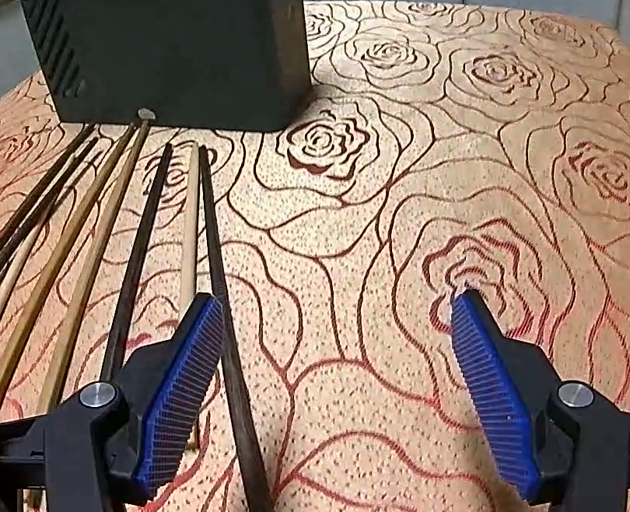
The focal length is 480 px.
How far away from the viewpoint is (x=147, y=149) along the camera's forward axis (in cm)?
30.3

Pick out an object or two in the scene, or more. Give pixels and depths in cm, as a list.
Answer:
- dark chopstick [237, 359]: 18.2 cm
- table [537, 142]: 27.1 cm

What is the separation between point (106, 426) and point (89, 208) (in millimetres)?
216

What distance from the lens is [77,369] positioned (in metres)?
0.184

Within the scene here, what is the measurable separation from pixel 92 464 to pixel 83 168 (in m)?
0.275

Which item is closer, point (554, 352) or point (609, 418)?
point (609, 418)

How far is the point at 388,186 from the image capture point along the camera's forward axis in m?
0.253

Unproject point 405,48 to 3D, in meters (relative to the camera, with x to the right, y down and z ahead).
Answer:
(0.079, -0.180, 0.385)

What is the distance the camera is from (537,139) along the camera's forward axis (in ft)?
0.894

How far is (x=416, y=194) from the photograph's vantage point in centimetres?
24.5

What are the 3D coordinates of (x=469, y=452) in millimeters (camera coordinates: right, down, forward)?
(51, 69, 148)

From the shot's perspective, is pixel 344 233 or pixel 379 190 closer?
pixel 344 233

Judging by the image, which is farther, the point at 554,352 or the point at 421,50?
the point at 421,50

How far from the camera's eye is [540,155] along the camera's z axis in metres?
0.261

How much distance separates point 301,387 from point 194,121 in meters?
0.214

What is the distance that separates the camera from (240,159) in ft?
0.931

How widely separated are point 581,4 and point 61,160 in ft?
3.554

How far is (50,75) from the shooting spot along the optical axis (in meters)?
0.319
